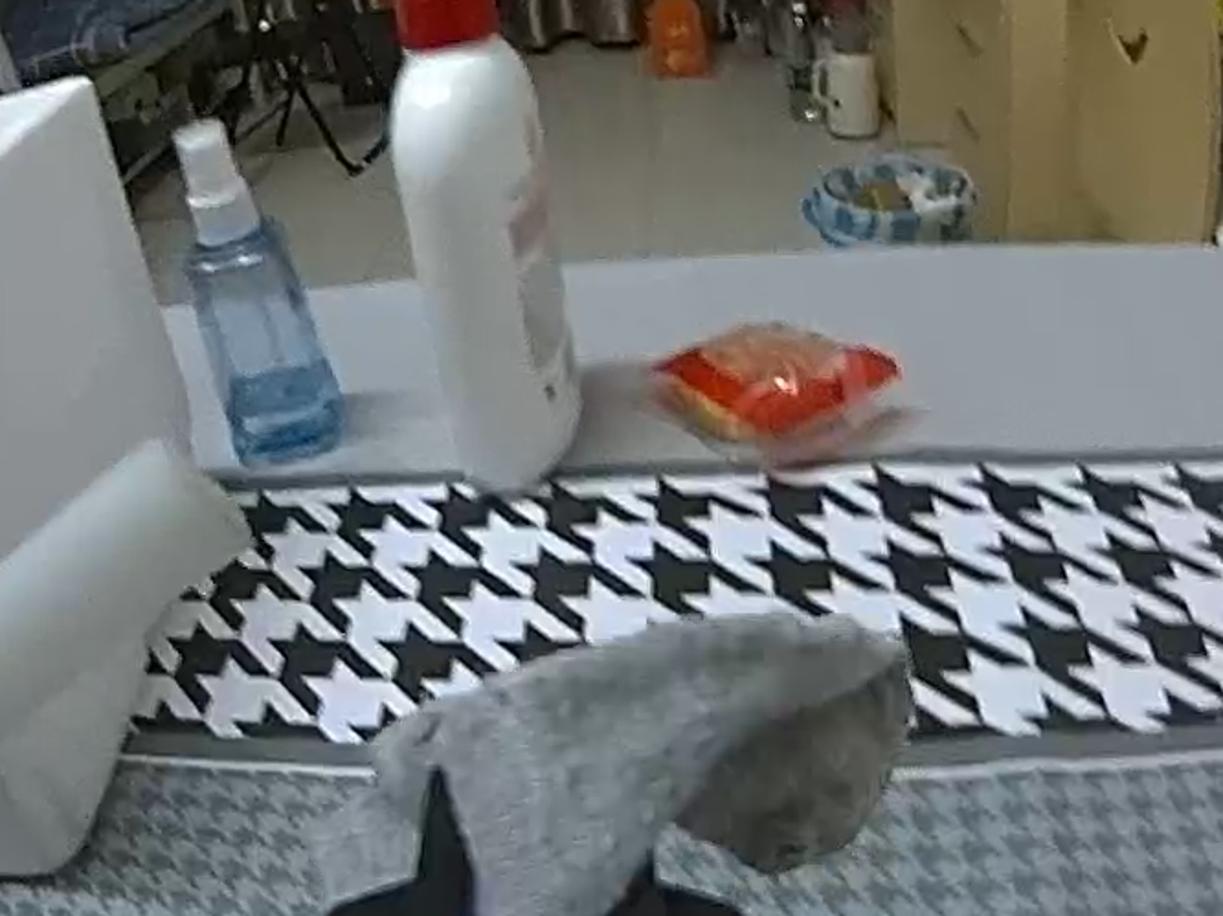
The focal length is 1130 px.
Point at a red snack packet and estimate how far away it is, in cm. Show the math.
Pixel: (779, 384)
Edge pixels: (656, 385), (895, 385)
Size in the image = 895 - 656 = 239 px
Real size ≈ 8.4 cm
Distance = focal length × real size / size in the image = 1130 × 8.4 / 239 = 39.7 cm
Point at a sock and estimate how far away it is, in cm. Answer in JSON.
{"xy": [678, 733], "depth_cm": 10.6}
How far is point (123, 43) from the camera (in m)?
2.817
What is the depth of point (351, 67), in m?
3.207
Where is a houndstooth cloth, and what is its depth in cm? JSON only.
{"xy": [1082, 586], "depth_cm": 30.4}
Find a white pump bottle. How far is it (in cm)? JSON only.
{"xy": [476, 256], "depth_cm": 32.7}
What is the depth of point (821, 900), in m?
0.240
